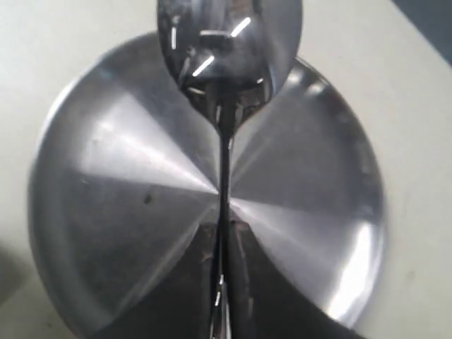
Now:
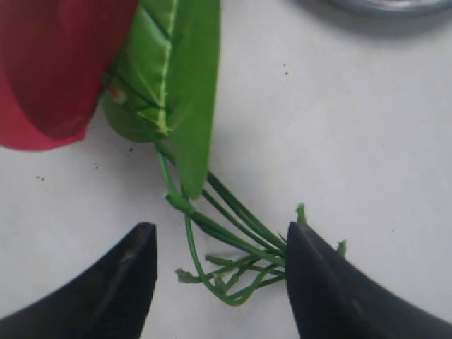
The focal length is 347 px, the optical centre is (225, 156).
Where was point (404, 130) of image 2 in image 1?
out of view
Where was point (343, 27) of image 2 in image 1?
out of view
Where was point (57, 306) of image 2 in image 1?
on the gripper
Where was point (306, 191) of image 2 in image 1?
out of view
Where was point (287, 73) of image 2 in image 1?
out of view
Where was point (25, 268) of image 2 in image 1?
out of view
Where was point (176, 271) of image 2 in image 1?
out of view
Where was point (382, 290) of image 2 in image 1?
on the gripper
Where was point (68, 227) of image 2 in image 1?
out of view
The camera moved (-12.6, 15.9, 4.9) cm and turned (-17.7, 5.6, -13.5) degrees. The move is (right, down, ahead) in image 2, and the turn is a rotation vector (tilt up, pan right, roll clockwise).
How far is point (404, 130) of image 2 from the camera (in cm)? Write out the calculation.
In image 1: out of view, so can't triangulate
Estimated depth ~ 25.7 cm
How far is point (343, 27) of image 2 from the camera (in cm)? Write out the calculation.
In image 1: out of view, so can't triangulate
Estimated depth ~ 22.8 cm
